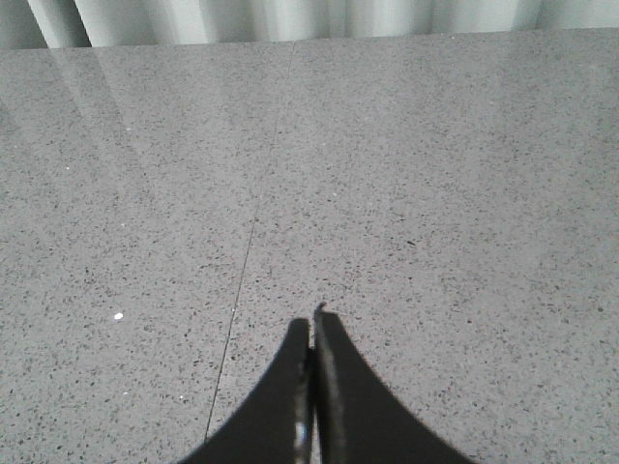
[INFO] closest between the spot at pixel <364, 119> and the spot at pixel <235, 211>: spot at pixel <235, 211>
[INFO] 3D distance between the spot at pixel <109, 78> and the spot at pixel <267, 248> (millimeters): 358
[INFO] the spot at pixel <186, 304> range from camera (millimeters): 329
